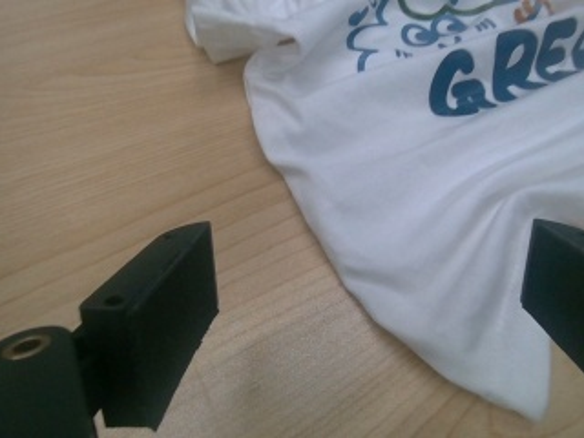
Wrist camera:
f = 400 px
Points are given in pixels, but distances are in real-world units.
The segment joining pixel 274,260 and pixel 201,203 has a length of 41 mm.
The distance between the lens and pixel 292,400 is 130 mm.
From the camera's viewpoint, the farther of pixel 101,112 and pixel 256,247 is pixel 101,112.
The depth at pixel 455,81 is 196 mm.
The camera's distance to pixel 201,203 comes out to 171 mm.
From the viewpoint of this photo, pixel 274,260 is 156 mm away.
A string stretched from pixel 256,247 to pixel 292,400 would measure 58 mm.
